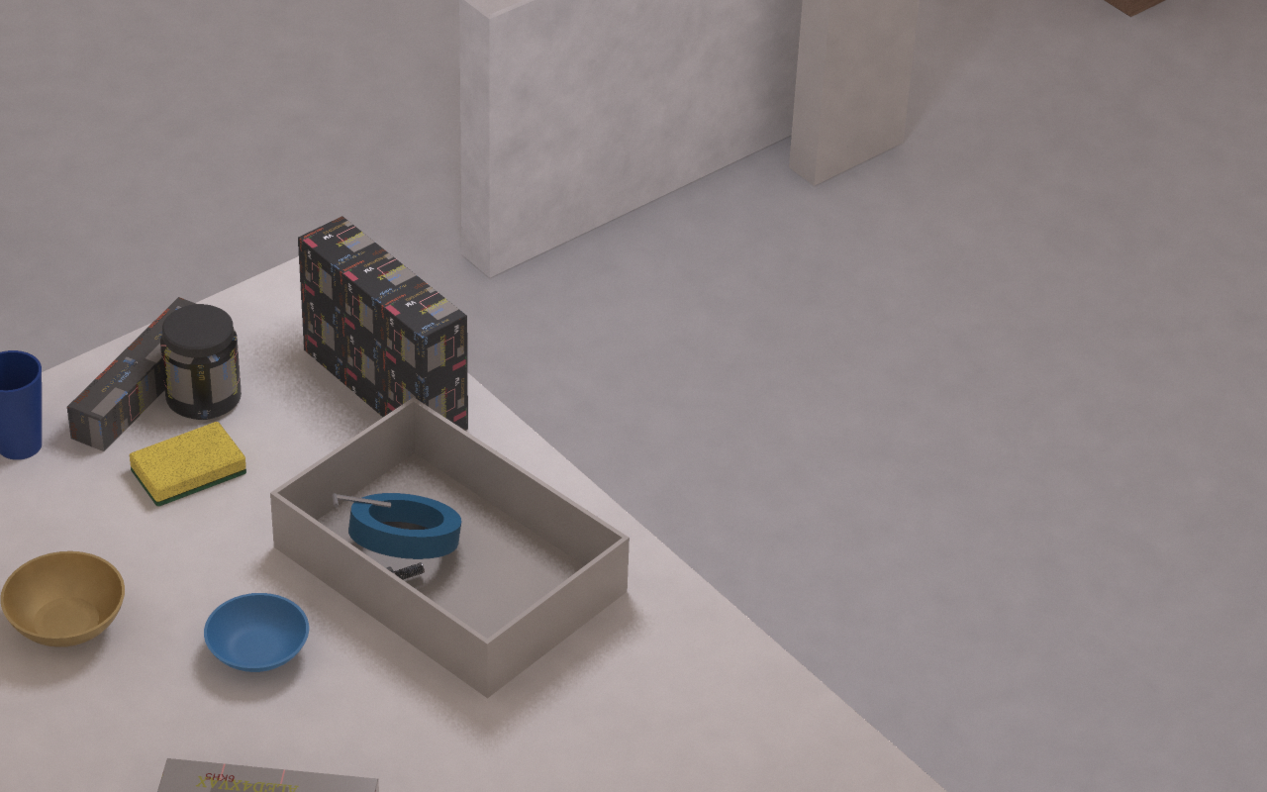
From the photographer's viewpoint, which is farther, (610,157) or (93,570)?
(610,157)

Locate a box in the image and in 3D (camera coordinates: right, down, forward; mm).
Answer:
[380, 325], at (-261, -73, 3066)

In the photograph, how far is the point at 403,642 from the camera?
9.535 feet

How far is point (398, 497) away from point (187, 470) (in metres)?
0.22

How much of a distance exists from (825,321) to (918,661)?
66.9 centimetres

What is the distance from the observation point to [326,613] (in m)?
2.93

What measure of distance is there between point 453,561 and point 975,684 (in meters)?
0.96

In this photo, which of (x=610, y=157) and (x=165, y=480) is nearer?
(x=165, y=480)

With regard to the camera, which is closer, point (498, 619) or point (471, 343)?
point (498, 619)

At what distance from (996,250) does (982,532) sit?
1.972 feet

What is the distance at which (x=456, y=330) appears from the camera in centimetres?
303.9

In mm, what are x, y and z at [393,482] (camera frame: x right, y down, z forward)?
(-248, 90, 3072)

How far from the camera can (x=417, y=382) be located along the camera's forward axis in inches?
120.35

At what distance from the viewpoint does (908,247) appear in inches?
171.89

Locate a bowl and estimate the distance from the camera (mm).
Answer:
(256,632), 2905 mm

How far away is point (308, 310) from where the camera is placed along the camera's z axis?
10.432ft

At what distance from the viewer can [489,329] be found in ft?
13.77

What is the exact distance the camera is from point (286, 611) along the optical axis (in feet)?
9.54

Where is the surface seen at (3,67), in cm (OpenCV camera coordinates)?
(-98.2, -51.2, 463.6)
